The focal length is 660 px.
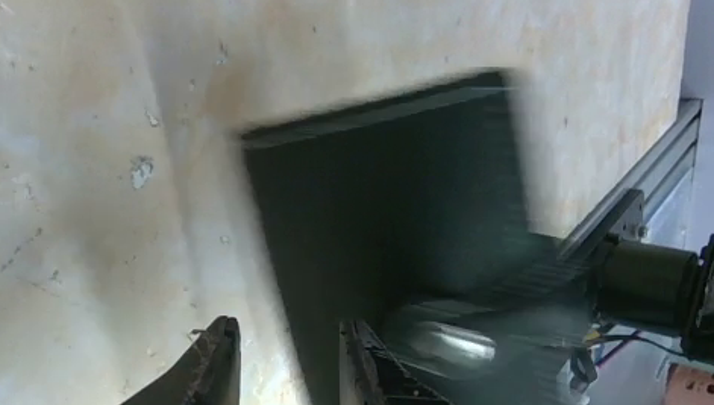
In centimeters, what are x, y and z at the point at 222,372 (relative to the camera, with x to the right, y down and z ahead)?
(-2.4, 3.0, 11.1)

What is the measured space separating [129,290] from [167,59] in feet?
0.210

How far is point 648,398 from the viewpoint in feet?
2.538

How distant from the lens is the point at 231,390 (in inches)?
4.91

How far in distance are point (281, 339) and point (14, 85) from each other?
12.9 centimetres

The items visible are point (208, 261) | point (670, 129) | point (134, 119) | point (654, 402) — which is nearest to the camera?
point (134, 119)

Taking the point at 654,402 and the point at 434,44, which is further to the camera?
the point at 654,402

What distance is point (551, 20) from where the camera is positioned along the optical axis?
382 millimetres

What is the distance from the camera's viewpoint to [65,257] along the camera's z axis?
0.158 metres

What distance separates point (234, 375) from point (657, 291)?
15.63 inches

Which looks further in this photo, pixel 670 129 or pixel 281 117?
pixel 670 129

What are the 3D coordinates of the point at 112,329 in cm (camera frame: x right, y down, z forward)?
(-6.8, 3.5, 17.3)

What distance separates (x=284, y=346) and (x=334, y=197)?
9.6 cm

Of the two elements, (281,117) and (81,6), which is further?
(281,117)

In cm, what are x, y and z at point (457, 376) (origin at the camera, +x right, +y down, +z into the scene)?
(2.5, 4.5, 16.8)

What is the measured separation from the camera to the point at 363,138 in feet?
0.521

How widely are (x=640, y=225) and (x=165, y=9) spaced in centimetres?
51.2

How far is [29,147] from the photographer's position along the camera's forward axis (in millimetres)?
147

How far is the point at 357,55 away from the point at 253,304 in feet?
0.320

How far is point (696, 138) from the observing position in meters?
0.742

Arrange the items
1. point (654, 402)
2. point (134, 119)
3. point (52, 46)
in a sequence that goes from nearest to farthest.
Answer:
point (52, 46) → point (134, 119) → point (654, 402)

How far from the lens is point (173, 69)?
0.583 ft

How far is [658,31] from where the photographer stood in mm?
558
